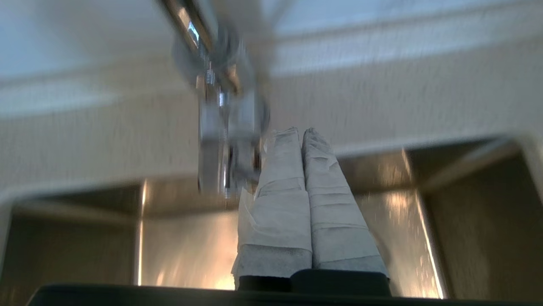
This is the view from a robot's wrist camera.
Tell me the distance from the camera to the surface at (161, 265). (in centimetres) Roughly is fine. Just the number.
47
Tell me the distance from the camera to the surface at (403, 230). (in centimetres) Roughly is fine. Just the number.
44
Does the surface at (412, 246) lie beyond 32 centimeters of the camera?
Yes.
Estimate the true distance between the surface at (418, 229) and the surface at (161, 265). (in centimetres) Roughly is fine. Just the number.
43
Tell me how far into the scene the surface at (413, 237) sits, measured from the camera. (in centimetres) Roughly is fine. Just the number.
43
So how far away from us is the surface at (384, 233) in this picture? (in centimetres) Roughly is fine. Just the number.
44
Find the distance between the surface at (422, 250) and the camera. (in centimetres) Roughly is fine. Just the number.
42
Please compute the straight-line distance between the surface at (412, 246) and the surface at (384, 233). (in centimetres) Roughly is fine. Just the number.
4
